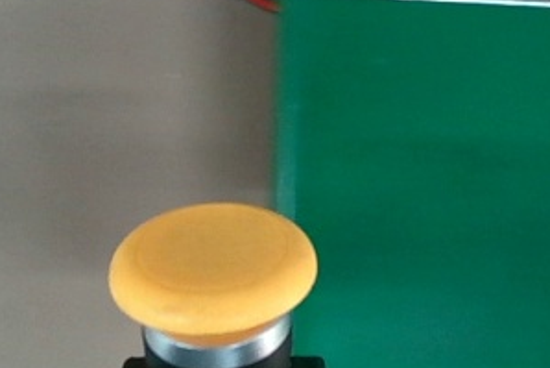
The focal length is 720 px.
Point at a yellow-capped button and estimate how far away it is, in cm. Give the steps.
Location: (213, 267)
Edge pixels: (112, 295), (316, 254)
Size in the image = √((316 - 112)² + (295 - 254)²) = 208 px
True size ≈ 3.8 cm
Depth = focal length · true size / size in the image = 720 · 3.8 / 208 = 13.2 cm
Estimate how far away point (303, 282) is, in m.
0.130
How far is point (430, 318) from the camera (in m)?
0.236
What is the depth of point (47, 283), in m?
0.319
